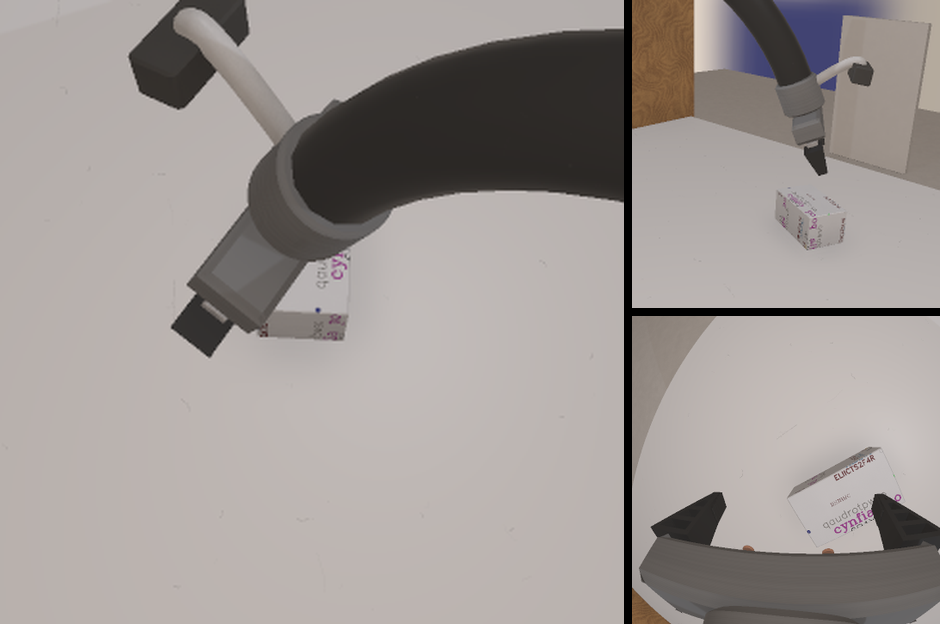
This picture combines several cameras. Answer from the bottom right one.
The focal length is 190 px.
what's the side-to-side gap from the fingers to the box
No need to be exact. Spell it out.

Right forty millimetres

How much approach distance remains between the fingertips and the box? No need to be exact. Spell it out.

Forty-one millimetres

